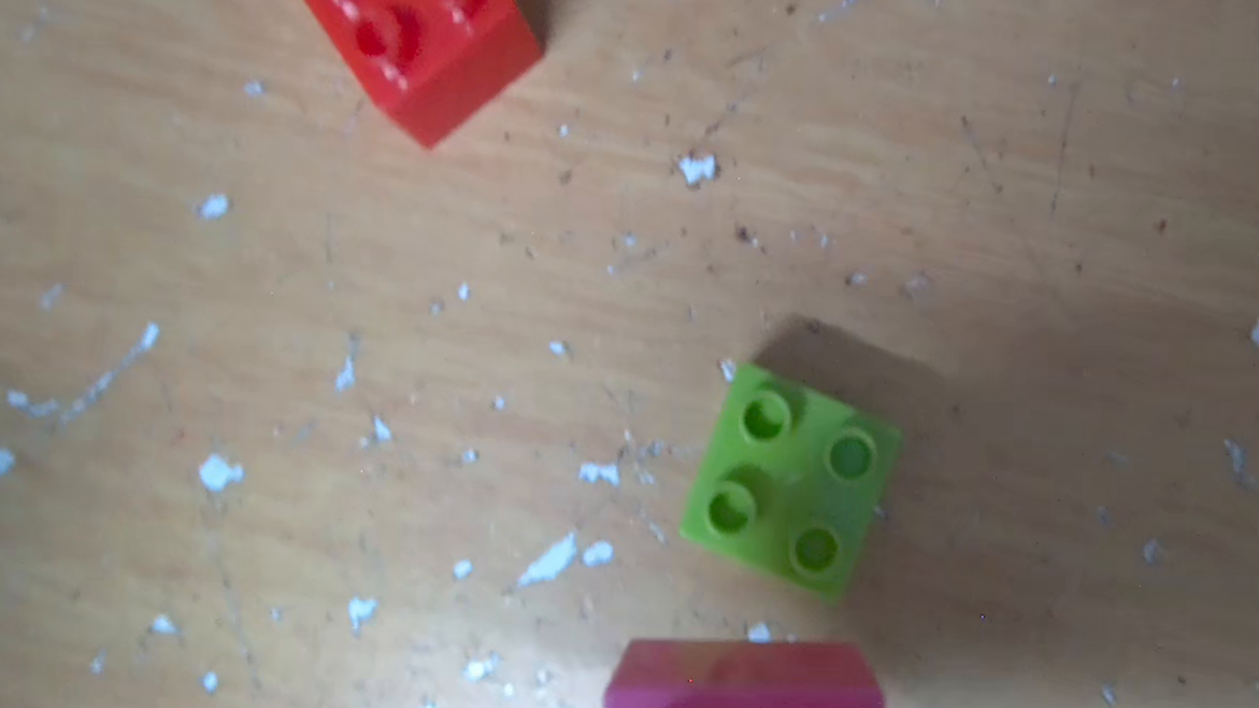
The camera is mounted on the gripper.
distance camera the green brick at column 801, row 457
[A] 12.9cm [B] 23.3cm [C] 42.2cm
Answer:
A
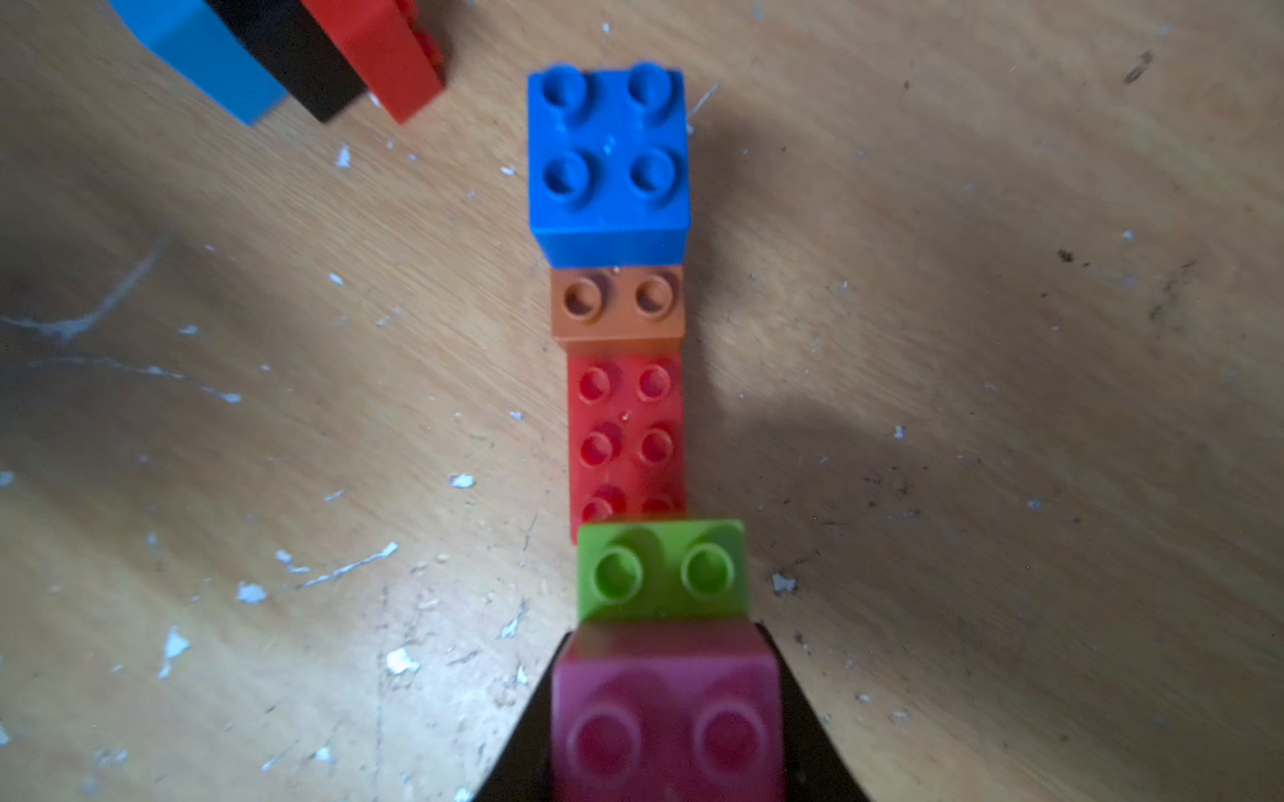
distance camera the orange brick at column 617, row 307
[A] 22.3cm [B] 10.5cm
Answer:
B
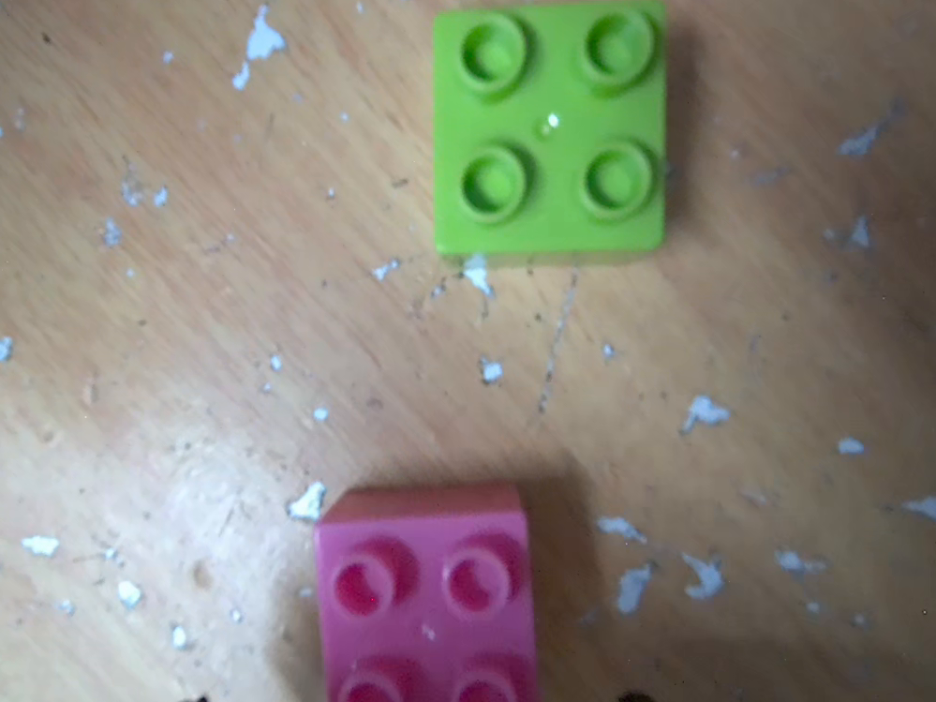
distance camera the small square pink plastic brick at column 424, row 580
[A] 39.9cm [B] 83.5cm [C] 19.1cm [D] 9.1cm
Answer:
D
